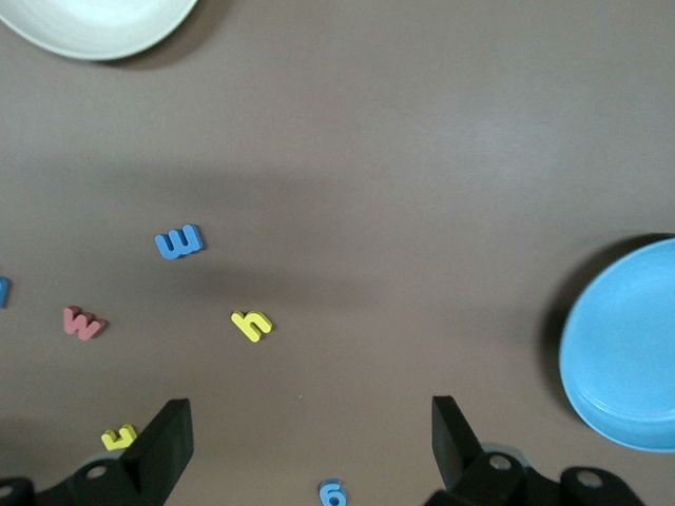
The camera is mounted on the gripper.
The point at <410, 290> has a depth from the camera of 14.5 inches.
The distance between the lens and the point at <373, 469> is 16.1 inches.
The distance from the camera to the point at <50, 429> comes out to 16.2 inches.
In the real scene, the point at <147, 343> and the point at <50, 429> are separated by 5.8 inches, point to point.
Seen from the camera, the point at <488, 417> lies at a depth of 15.4 inches.
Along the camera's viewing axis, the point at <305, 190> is 13.9 inches out.
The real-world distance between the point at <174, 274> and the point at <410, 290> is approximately 8.5 inches.
